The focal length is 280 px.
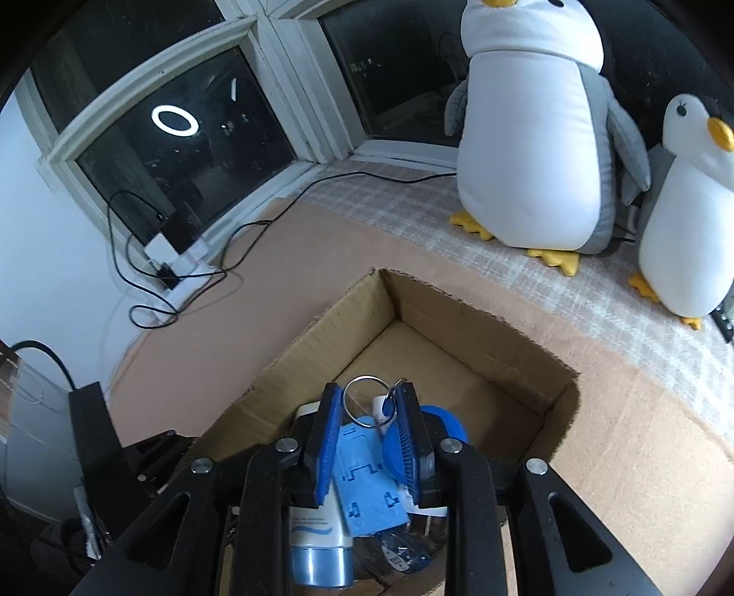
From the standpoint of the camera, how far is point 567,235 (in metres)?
0.200

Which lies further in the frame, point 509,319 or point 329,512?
point 509,319

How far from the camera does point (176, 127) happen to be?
326mm

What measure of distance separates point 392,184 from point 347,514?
416 mm

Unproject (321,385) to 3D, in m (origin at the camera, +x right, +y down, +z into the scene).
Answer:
(-0.039, 0.055, 0.230)

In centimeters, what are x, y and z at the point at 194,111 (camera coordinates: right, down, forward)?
(-31.1, -37.2, 33.1)

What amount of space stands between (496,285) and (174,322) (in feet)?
1.504

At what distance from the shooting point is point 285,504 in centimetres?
5.8

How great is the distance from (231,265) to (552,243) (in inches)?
17.15

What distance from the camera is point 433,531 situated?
5.68 inches

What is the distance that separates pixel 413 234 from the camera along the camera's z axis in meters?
0.318

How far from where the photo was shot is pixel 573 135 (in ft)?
0.452

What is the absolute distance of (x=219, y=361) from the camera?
0.987 ft

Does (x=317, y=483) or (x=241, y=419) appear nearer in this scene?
(x=317, y=483)

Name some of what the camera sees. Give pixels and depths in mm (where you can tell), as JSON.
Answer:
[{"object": "checked cloth", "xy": [482, 257], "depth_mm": 268}, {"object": "metal key ring", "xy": [365, 401]}, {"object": "blue tag", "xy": [388, 411]}]

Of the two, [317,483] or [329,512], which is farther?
[329,512]

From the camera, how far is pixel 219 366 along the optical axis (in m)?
0.297

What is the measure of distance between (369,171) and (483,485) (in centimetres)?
48.9
